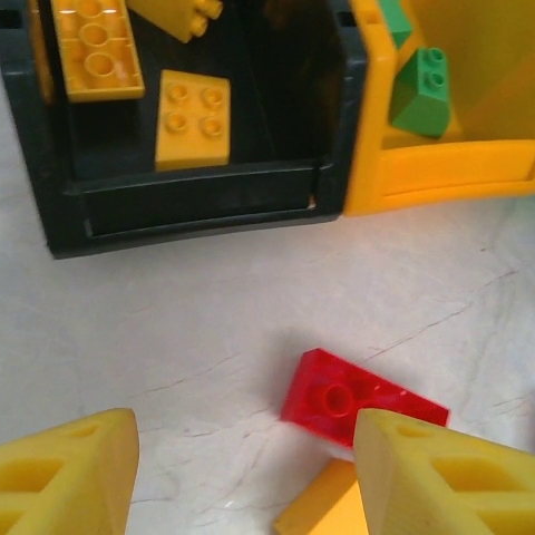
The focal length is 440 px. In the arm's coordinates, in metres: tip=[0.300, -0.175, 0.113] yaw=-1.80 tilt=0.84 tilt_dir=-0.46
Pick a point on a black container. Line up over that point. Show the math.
Black container: pixel (290, 56)
Where the gripper would land: (187, 433)
Error right in the image ≈ 0.033 m
Error up in the image ≈ 0.157 m
Image right, in the arm's axes = (cos(yaw), sin(yaw)) = (cos(-1.80), sin(-1.80)) = (-0.227, -0.974)
Image up, in the arm's axes = (-sin(yaw), cos(yaw)) = (0.974, -0.227)
Move = error right × image right + error up × image up = 0.033 × (-0.227, -0.974) + 0.157 × (0.974, -0.227) = (0.145, -0.068) m
Goal = tip + move = (0.300, -0.175) + (0.145, -0.068) = (0.445, -0.243) m
Length of the move = √(0.145² + (-0.068)²) = 0.160 m
Lined up before the move (within 0.02 m)? 0.160 ≥ 0.02, so no
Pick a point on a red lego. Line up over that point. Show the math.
Red lego: pixel (330, 389)
Where the gripper would land: (187, 433)
Error right in the image ≈ 0.055 m
Error up in the image ≈ 0.017 m
Image right, in the arm's axes = (cos(yaw), sin(yaw)) = (cos(-1.80), sin(-1.80)) = (-0.227, -0.974)
Image up, in the arm's axes = (-sin(yaw), cos(yaw)) = (0.974, -0.227)
Move = error right × image right + error up × image up = 0.055 × (-0.227, -0.974) + 0.017 × (0.974, -0.227) = (0.004, -0.057) m
Goal = tip + move = (0.300, -0.175) + (0.004, -0.057) = (0.304, -0.232) m
Length of the move = √(0.004² + (-0.057)²) = 0.057 m
Lined up before the move (within 0.02 m)? 0.057 ≥ 0.02, so no
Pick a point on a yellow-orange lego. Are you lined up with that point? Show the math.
Yellow-orange lego: pixel (194, 110)
Where the gripper would land: (187, 433)
Error right in the image ≈ -0.005 m
Error up in the image ≈ 0.137 m
Image right, in the arm's axes = (cos(yaw), sin(yaw)) = (cos(-1.80), sin(-1.80)) = (-0.227, -0.974)
Image up, in the arm's axes = (-sin(yaw), cos(yaw)) = (0.974, -0.227)
Move = error right × image right + error up × image up = -0.005 × (-0.227, -0.974) + 0.137 × (0.974, -0.227) = (0.135, -0.026) m
Goal = tip + move = (0.300, -0.175) + (0.135, -0.026) = (0.435, -0.201) m
Length of the move = √(0.135² + (-0.026)²) = 0.137 m
Lined up (within 0.02 m)? 0.137 ≥ 0.02, so no
